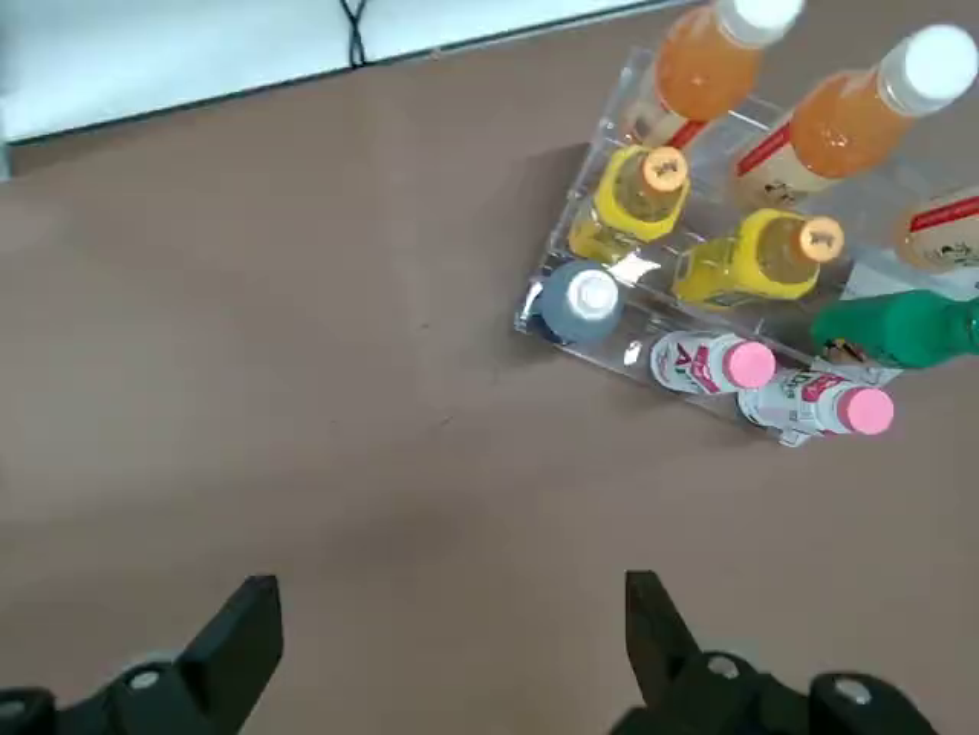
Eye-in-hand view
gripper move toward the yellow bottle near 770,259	right by 19.6 cm, up by 10.0 cm, forward by 25.7 cm
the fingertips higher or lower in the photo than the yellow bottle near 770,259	lower
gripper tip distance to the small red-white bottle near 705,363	42.6 cm
